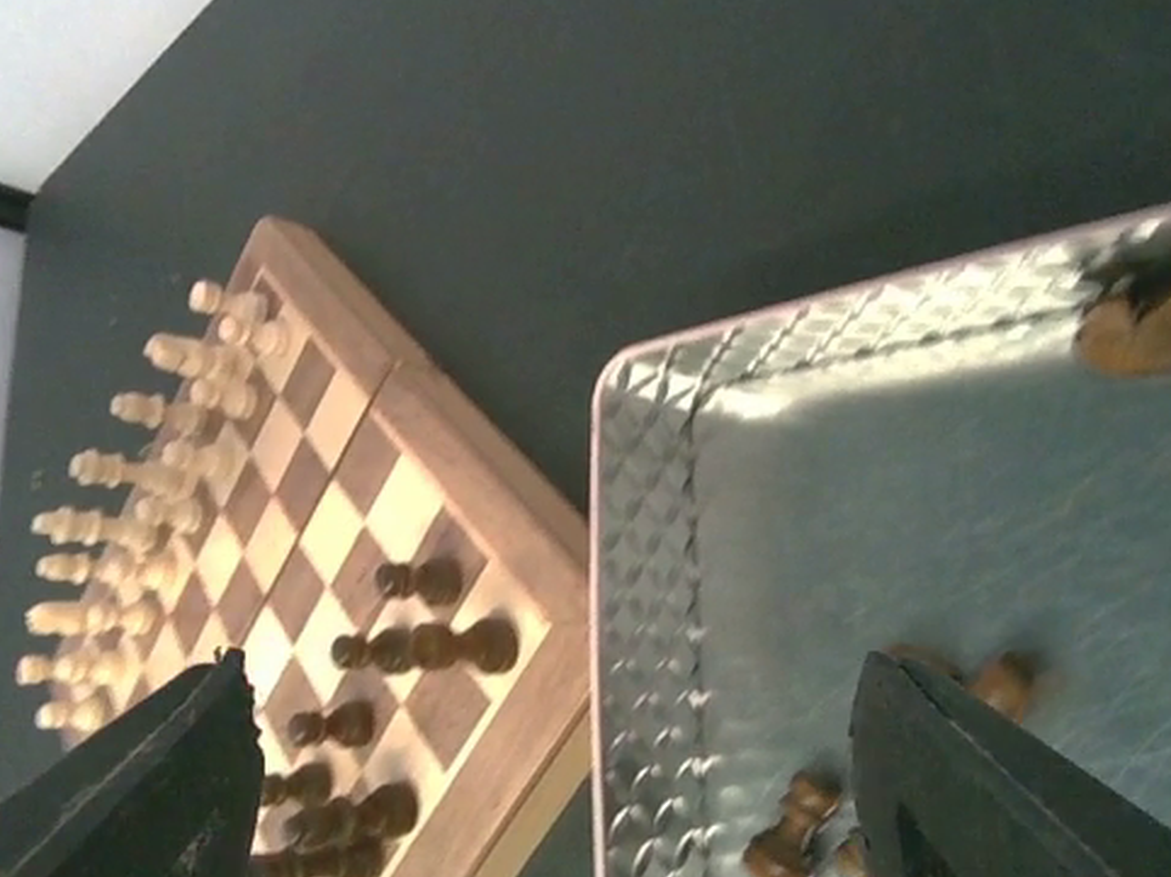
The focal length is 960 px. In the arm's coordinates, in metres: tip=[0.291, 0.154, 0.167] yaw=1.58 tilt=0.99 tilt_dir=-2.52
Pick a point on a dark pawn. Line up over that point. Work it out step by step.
Dark pawn: pixel (307, 785)
Spot straight below the gripper: (1016, 693)
Offset right in the picture ~ -0.229 m
Offset up in the picture ~ -0.031 m
Picture right, in the arm's axes = (cos(yaw), sin(yaw)) = (cos(1.58), sin(1.58)) = (-0.009, 1.000)
Picture up, in the arm's axes = (-sin(yaw), cos(yaw)) = (-1.000, -0.009)
Move = offset right * picture right + offset up * picture up = -0.229 * (-0.009, 1.000) + (-0.031) * (-1.000, -0.009) = (0.033, -0.229) m
New position = tip + move = (0.291, 0.154) + (0.033, -0.229) = (0.324, -0.075) m
Length of the move = sqrt(0.033**2 + (-0.229)**2) = 0.231 m
Already lined up (within 0.02 m)? 0.231 >= 0.02, so no
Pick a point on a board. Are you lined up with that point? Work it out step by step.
Board: pixel (372, 465)
Spot straight below the gripper: (1016, 693)
Offset right in the picture ~ -0.207 m
Offset up in the picture ~ 0.080 m
Picture right, in the arm's axes = (cos(yaw), sin(yaw)) = (cos(1.58), sin(1.58)) = (-0.009, 1.000)
Picture up, in the arm's axes = (-sin(yaw), cos(yaw)) = (-1.000, -0.009)
Move = offset right * picture right + offset up * picture up = -0.207 * (-0.009, 1.000) + 0.080 * (-1.000, -0.009) = (-0.078, -0.208) m
New position = tip + move = (0.291, 0.154) + (-0.078, -0.208) = (0.213, -0.054) m
Length of the move = sqrt((-0.078)**2 + (-0.208)**2) = 0.222 m
Lined up (within 0.02 m)? 0.222 >= 0.02, so no
